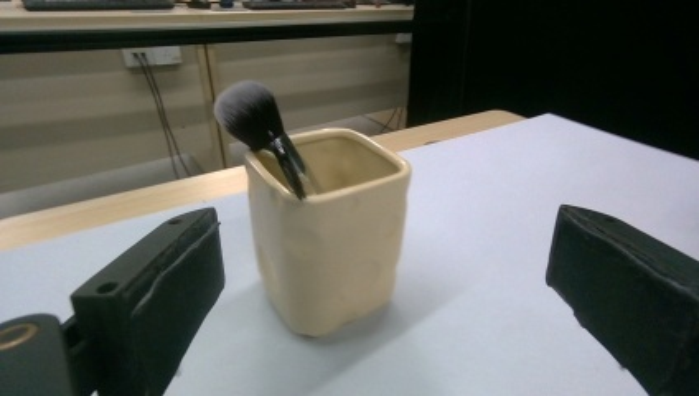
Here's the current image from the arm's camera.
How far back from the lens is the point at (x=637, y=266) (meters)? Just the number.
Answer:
0.069
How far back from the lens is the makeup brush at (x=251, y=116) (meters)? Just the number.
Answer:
0.195
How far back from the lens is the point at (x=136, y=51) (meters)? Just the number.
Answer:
1.127
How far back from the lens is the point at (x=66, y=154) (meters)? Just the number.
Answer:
1.143
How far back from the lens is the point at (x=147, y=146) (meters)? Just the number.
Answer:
1.281
